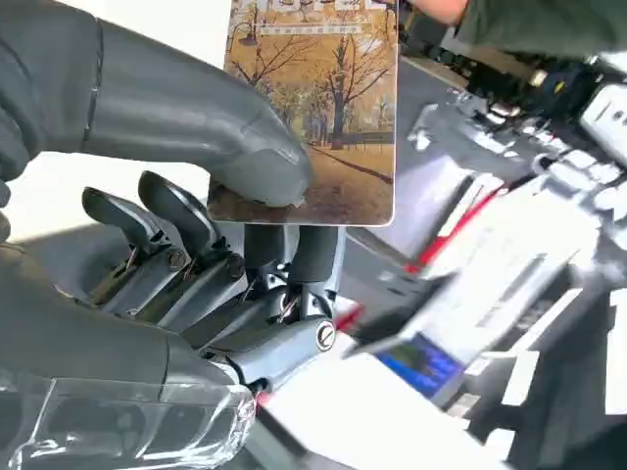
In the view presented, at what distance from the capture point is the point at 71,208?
40.5 cm

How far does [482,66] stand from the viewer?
202.0 cm

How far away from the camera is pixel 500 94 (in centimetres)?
200.5

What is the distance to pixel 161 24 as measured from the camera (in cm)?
36.6

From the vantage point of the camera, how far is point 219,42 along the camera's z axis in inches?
17.21

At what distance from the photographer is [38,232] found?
1.279 ft

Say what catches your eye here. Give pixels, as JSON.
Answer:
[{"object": "card", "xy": [313, 109]}]
